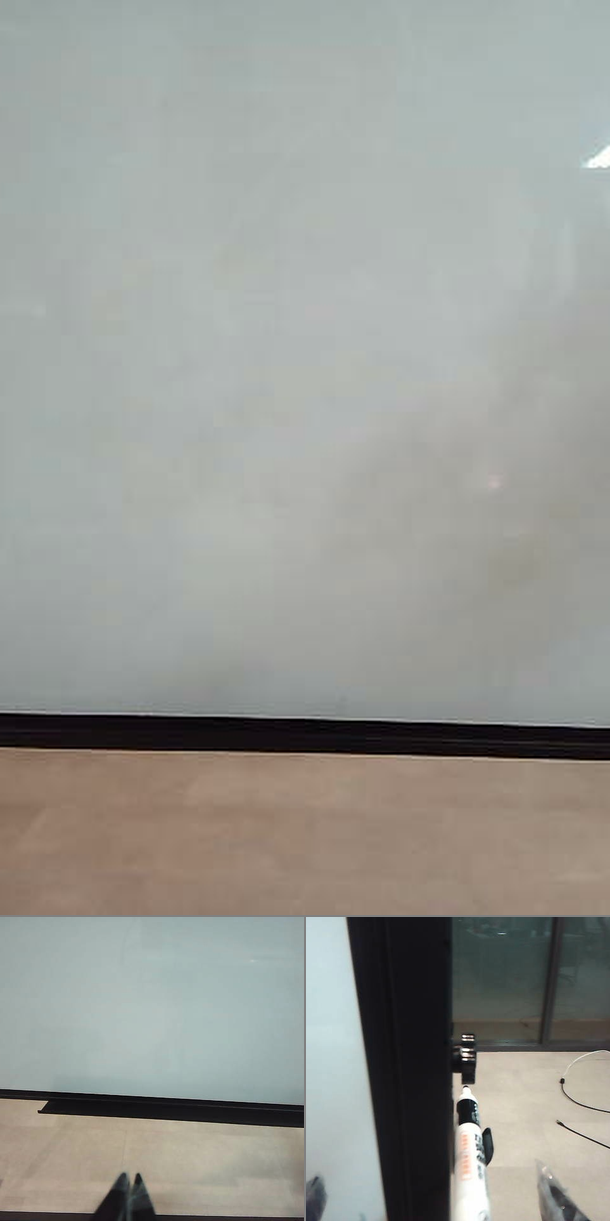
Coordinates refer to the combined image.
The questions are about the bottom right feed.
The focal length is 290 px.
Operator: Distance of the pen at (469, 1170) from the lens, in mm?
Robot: 126mm
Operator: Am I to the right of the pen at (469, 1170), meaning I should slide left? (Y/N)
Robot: N
